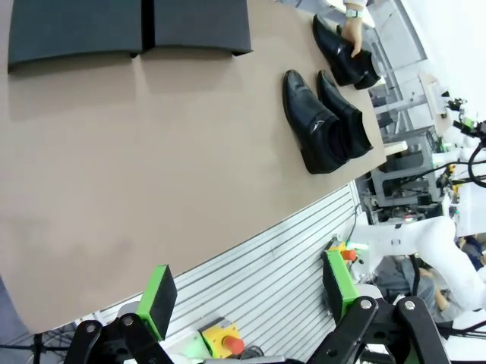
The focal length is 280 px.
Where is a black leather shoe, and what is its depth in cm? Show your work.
Position in the image: (316, 127)
Edge pixels: (291, 128), (331, 112)
Apparent span = √((331 − 291)² + (128 − 112)²) = 43 px
Actual span ≈ 10.3 cm
Depth = focal length × actual span ÷ apparent span = 280 × 10.3 ÷ 43 = 67.1 cm
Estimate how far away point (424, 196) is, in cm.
219.0
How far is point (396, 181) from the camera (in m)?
2.424
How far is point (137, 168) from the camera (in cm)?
41.8
